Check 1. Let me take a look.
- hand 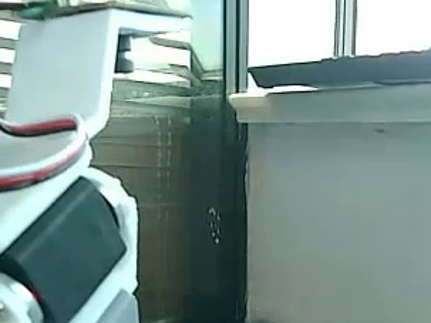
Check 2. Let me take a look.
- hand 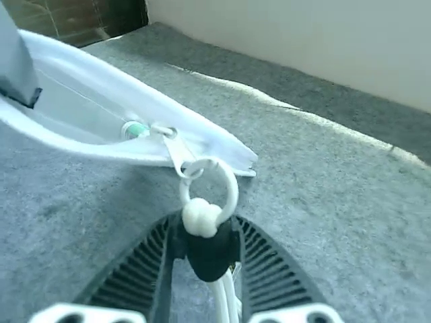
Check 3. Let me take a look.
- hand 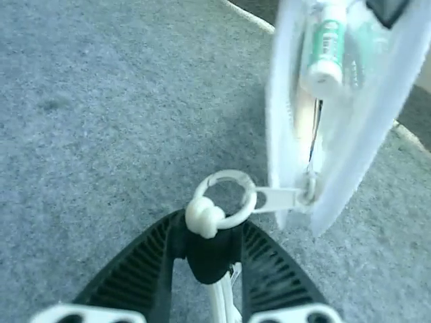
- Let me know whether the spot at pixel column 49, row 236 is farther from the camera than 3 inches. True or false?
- true
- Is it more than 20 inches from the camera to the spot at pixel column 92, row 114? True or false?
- false
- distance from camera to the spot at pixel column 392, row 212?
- 10.3 inches
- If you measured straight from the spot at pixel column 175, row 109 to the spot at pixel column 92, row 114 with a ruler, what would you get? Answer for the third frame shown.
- 2.9 inches
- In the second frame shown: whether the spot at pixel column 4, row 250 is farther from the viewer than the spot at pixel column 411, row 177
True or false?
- false
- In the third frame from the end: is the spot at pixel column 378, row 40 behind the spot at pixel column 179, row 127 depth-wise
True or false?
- true
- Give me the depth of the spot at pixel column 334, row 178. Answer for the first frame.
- 25.1 inches
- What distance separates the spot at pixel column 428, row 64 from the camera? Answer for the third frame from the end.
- 19.4 inches
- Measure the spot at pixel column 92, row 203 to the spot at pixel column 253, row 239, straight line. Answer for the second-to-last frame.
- 8.7 inches
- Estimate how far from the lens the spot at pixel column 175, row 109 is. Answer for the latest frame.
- 11.5 inches
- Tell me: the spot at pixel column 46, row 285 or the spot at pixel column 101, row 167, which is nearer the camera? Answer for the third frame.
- the spot at pixel column 46, row 285
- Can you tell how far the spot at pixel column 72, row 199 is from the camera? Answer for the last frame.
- 8.7 inches
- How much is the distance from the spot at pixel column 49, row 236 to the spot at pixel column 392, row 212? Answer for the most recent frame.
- 10.5 inches
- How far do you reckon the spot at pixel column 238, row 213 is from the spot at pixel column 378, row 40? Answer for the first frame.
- 12.6 inches
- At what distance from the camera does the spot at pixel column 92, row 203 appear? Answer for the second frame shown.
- 11.3 inches
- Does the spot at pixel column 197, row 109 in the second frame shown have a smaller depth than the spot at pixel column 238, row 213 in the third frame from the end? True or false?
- true
